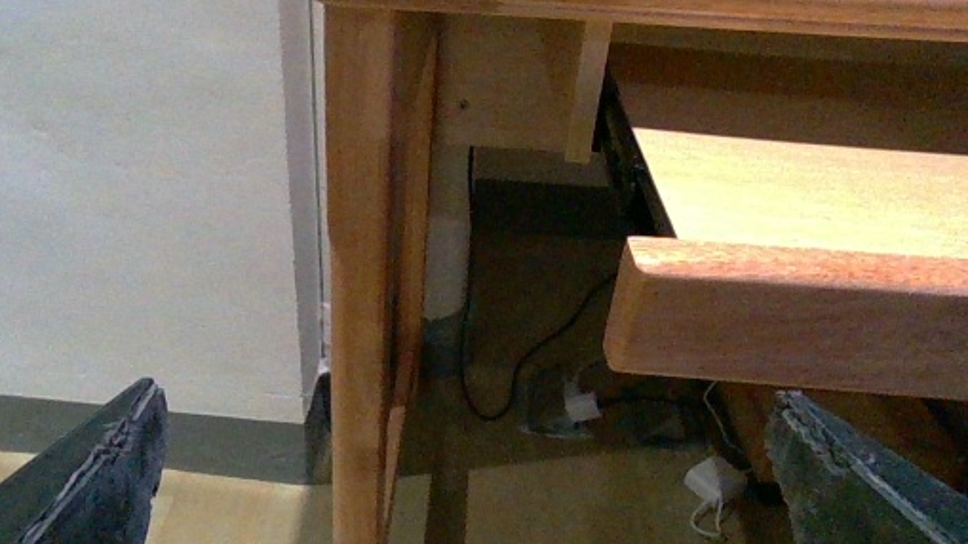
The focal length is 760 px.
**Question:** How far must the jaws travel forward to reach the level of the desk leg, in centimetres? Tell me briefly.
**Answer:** Estimated 32.5cm.

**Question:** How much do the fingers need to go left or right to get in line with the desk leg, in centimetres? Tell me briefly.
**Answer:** About 1.8cm left, I think.

